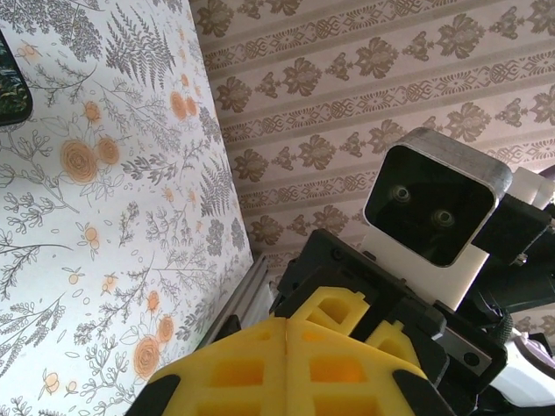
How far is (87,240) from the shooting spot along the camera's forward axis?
297mm

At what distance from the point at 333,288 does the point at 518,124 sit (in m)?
0.615

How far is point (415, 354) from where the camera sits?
0.120 m

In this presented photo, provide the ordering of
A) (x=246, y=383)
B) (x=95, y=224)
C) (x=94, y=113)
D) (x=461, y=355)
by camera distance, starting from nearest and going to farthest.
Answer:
1. (x=246, y=383)
2. (x=461, y=355)
3. (x=95, y=224)
4. (x=94, y=113)

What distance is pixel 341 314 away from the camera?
0.429 ft

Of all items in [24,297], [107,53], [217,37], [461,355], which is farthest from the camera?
[217,37]

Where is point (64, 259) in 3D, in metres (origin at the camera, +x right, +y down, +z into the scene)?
(-0.171, 0.041, 0.273)

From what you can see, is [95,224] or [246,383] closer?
[246,383]

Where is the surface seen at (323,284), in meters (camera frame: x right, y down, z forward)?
(0.019, 0.031, 0.137)

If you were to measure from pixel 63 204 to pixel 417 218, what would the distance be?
0.273 m

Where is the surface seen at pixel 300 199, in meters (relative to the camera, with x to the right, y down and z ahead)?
(0.046, -0.017, 0.697)

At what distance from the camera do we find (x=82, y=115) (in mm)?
315

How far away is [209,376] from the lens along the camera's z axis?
2.59 inches

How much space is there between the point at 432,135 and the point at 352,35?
1.772 feet

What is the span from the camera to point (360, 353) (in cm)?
7.0

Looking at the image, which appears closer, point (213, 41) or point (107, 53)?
point (107, 53)

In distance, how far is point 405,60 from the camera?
587mm

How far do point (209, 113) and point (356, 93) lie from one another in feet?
0.875

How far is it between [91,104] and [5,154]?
0.353ft

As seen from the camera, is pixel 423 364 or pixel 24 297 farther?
pixel 24 297

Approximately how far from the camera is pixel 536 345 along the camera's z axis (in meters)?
0.363

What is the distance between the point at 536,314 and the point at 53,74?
85.4cm

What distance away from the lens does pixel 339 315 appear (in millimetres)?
131
